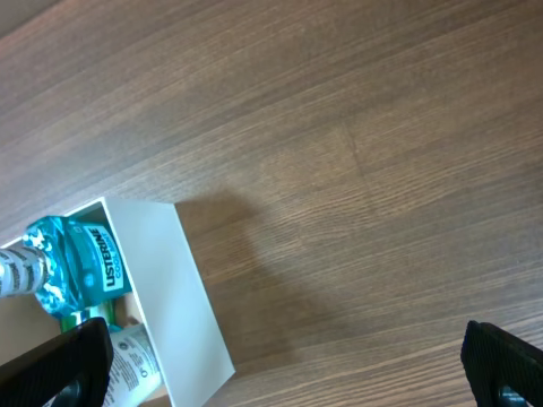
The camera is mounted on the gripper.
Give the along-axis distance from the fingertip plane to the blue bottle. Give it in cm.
about 14.4 cm

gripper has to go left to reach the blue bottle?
yes

